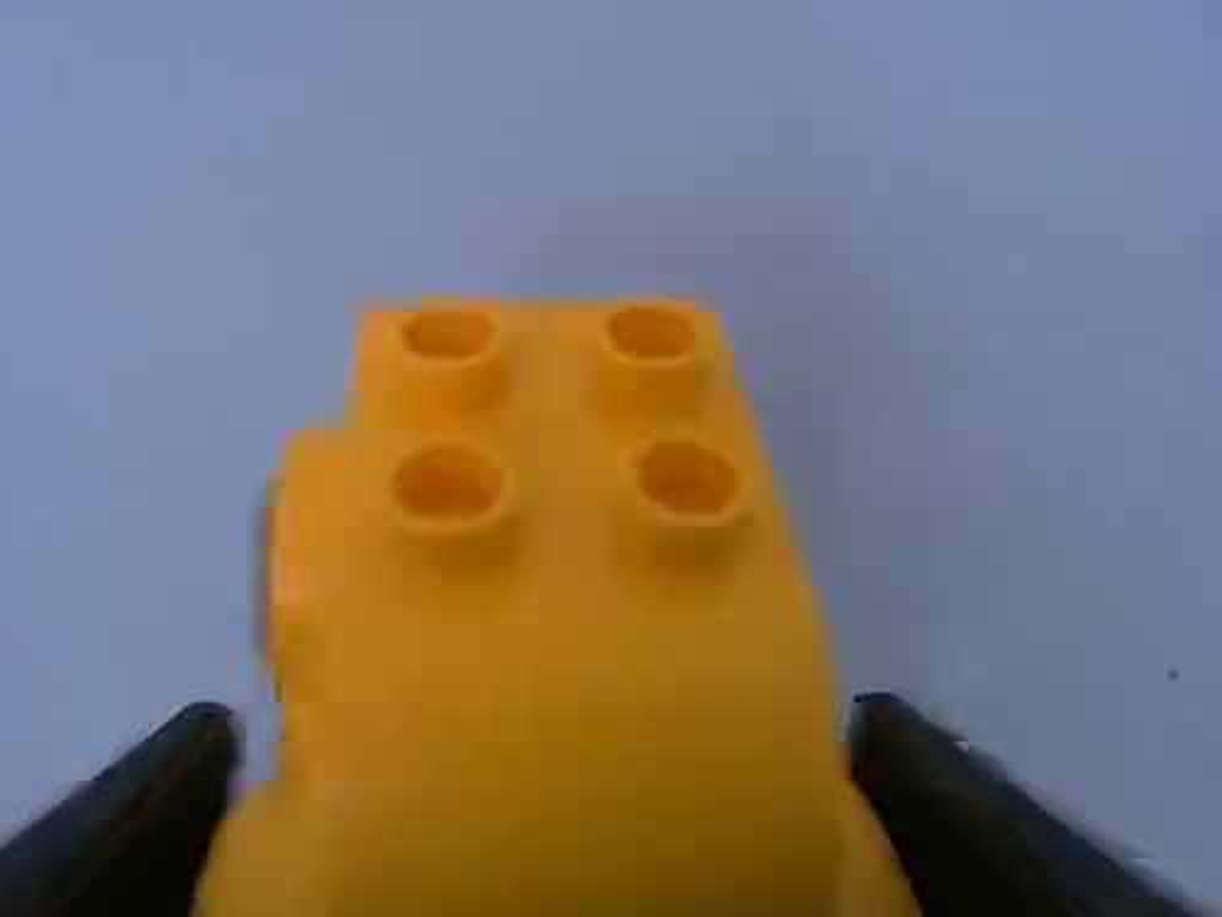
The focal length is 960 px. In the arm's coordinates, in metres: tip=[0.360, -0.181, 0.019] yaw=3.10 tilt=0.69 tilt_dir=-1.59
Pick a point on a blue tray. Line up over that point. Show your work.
Blue tray: pixel (942, 91)
Spot straight below the gripper: (558, 707)
Offset right in the image ≈ 0.071 m
Offset up in the image ≈ 0.107 m
Image right, in the arm's axes = (cos(yaw), sin(yaw)) = (cos(3.10), sin(3.10)) = (-0.999, 0.042)
Image up, in the arm's axes = (-sin(yaw), cos(yaw)) = (-0.042, -0.999)
Move = offset right * image right + offset up * image up = 0.071 * (-0.999, 0.042) + 0.107 * (-0.042, -0.999) = (-0.075, -0.104) m
Goal = tip + move = (0.360, -0.181) + (-0.075, -0.104) = (0.285, -0.285) m
Distance to move = sqrt((-0.075)^2 + (-0.104)^2) = 0.128 m
Lined up already (within 0.02 m)? 0.128 >= 0.02, so no
